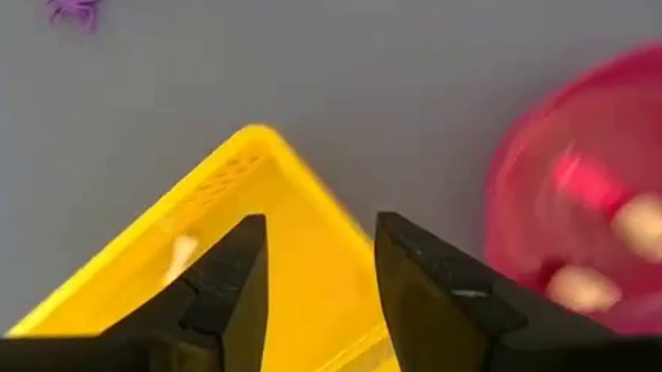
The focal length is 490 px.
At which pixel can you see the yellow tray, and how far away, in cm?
(306,241), 21.2 cm

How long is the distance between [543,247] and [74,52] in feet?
0.693

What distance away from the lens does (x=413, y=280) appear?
0.283 feet

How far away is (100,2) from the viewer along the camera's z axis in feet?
0.641

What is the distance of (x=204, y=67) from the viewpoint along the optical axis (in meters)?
0.200

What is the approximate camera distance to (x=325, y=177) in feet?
0.681

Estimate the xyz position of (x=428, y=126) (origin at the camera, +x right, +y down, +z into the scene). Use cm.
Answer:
(3.8, -2.4, 20.2)

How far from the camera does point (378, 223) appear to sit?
0.106 meters

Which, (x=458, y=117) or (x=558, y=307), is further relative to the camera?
(x=458, y=117)

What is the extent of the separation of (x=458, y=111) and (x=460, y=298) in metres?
0.140

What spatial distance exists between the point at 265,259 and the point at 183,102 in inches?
5.34

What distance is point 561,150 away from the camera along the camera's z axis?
201 mm

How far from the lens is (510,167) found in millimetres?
199

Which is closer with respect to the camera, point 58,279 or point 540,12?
point 540,12

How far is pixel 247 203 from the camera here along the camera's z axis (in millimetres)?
209

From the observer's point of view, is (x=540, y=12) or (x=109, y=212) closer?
(x=540, y=12)

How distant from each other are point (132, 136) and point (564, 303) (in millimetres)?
187

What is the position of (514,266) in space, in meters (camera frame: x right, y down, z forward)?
(0.072, 0.032, 0.207)
